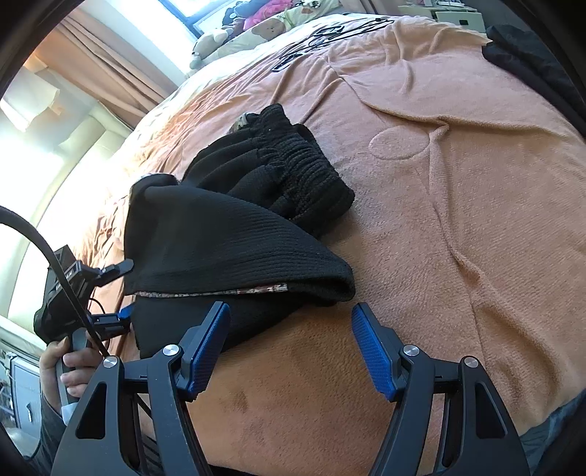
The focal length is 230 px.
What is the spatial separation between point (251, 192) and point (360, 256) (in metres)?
0.081

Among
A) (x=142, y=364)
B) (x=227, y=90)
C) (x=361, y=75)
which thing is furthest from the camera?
(x=227, y=90)

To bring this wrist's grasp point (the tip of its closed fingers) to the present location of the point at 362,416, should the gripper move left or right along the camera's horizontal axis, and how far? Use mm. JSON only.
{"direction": "right", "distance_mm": 32}

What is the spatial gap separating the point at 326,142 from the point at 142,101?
1.761m

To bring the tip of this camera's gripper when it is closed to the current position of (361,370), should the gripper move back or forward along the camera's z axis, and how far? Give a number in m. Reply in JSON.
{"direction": "back", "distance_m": 0.031}

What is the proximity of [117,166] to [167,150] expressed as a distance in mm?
690

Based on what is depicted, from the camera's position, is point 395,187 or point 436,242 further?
point 395,187

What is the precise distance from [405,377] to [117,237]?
676mm

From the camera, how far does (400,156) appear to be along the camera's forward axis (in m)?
0.146

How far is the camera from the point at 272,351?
0.127 meters

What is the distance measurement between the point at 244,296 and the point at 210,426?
9.7 centimetres

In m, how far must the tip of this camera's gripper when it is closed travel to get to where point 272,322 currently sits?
0.013

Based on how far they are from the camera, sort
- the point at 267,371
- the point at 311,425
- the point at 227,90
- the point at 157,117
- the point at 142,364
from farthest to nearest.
the point at 157,117
the point at 227,90
the point at 267,371
the point at 311,425
the point at 142,364

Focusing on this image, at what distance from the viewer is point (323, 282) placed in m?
0.115

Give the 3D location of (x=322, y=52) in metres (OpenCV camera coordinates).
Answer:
(0.059, -0.367, 0.314)

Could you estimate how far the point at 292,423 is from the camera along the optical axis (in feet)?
0.325

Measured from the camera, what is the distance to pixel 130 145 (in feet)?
3.297

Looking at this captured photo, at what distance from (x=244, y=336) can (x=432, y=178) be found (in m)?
0.154

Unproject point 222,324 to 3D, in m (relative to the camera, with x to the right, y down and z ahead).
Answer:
(-0.032, 0.035, 0.105)

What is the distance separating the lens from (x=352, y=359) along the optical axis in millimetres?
103

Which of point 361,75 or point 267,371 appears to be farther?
point 361,75

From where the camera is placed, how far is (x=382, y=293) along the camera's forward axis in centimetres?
11.2

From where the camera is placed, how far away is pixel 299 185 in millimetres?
139

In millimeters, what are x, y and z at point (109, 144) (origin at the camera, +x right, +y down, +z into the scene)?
(-1354, -806, 1223)

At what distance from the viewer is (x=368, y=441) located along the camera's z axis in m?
0.077

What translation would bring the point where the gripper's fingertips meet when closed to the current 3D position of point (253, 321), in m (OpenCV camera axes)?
(-0.023, 0.004, 0.002)

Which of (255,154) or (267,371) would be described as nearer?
(267,371)
